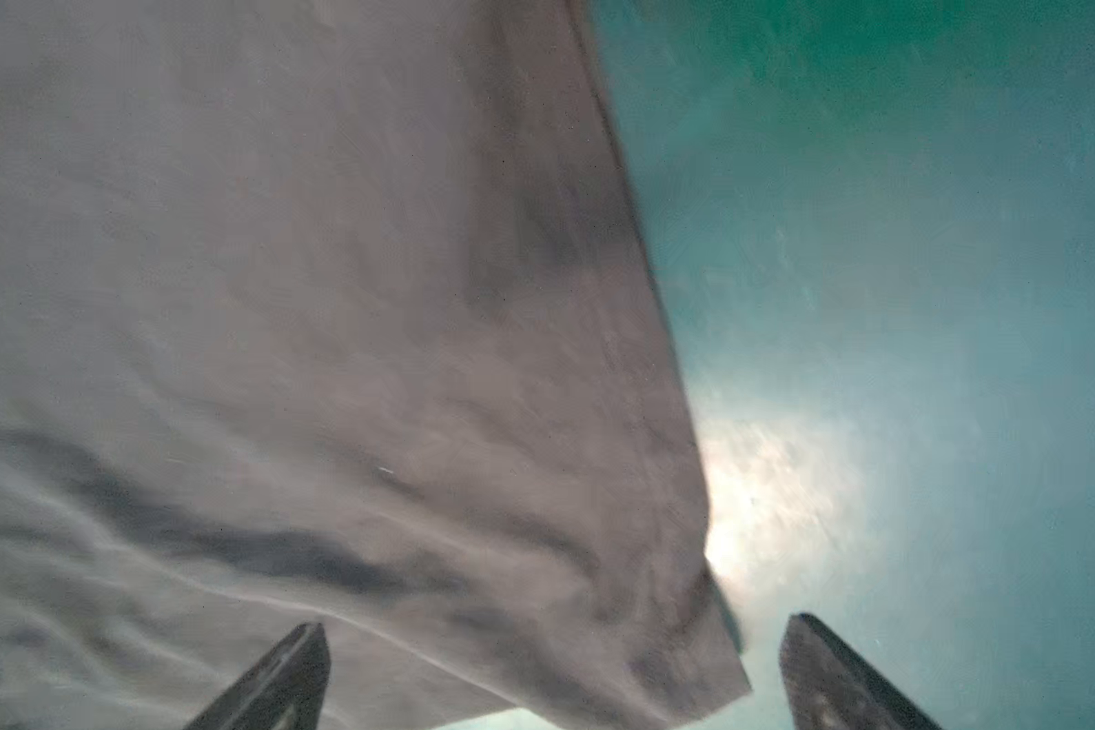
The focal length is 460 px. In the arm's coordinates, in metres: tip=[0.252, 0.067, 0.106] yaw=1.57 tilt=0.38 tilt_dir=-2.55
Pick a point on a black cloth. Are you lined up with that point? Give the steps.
Black cloth: at (275, 374)
Spot straight below the gripper: (581, 484)
Offset right in the image ≈ -0.135 m
Offset up in the image ≈ 0.039 m
Image right, in the arm's axes = (cos(yaw), sin(yaw)) = (cos(1.57), sin(1.57)) = (0.001, 1.000)
Image up, in the arm's axes = (-sin(yaw), cos(yaw)) = (-1.000, 0.001)
Move = offset right · image right + offset up · image up = -0.135 · (0.001, 1.000) + 0.039 · (-1.000, 0.001) = (-0.039, -0.135) m
New position = tip + move = (0.252, 0.067) + (-0.039, -0.135) = (0.213, -0.068) m
Distance to move = √((-0.039)² + (-0.135)²) = 0.141 m
Lined up (within 0.02 m)? 0.141 ≥ 0.02, so no
